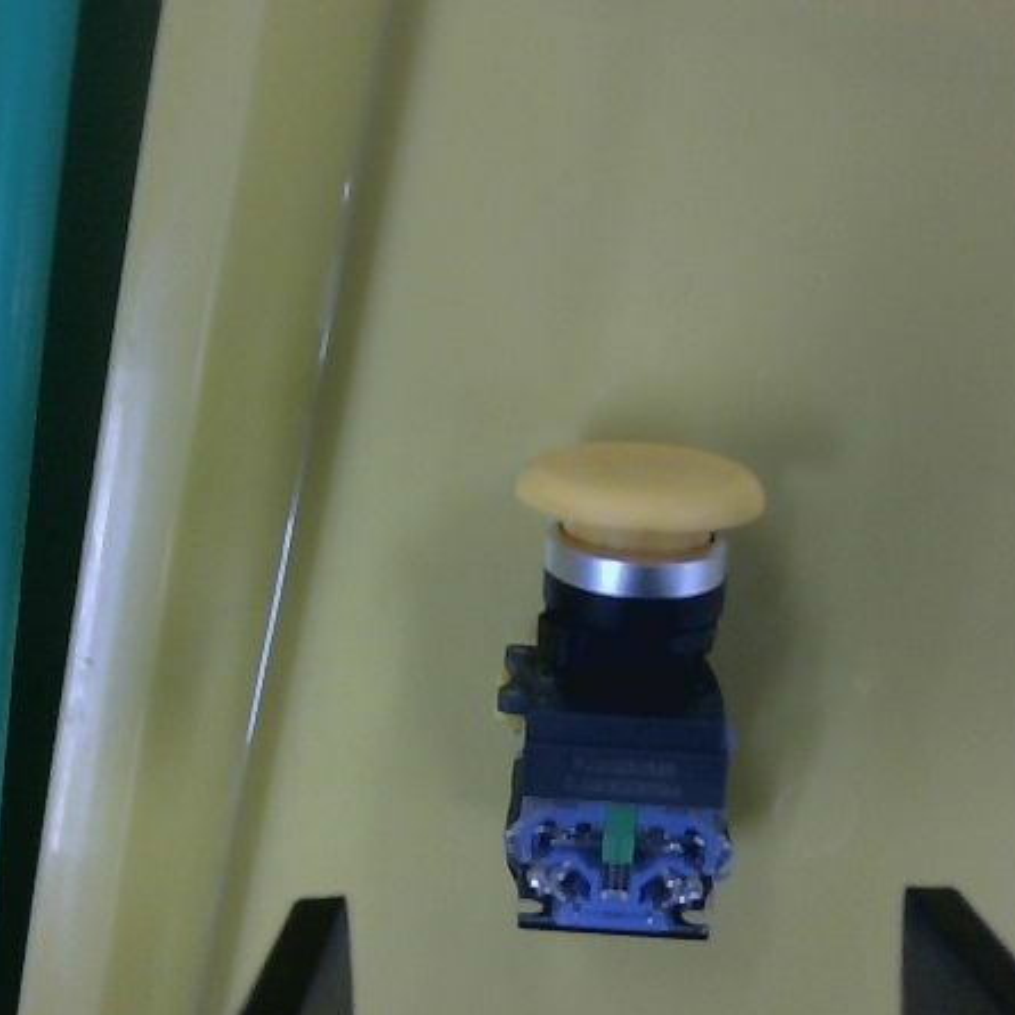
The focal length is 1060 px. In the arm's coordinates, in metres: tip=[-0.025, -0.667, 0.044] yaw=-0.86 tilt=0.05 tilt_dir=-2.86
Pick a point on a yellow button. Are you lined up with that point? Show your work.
Yellow button: at (621, 496)
Where the gripper would land: (616, 880)
Gap right in the image ≈ 0.001 m
Gap up in the image ≈ 0.065 m
Image right, in the arm's axes = (cos(yaw), sin(yaw)) = (cos(-0.86), sin(-0.86)) = (0.652, -0.758)
Image up, in the arm's axes = (-sin(yaw), cos(yaw)) = (0.758, 0.652)
Move = gap right × image right + gap up × image up = 0.001 × (0.652, -0.758) + 0.065 × (0.758, 0.652) = (0.050, 0.042) m
New position = tip + move = (-0.025, -0.667) + (0.050, 0.042) = (0.025, -0.625) m
Distance to move = √(0.050² + 0.042²) = 0.065 m
Lined up (within 0.02 m)? 0.065 ≥ 0.02, so no
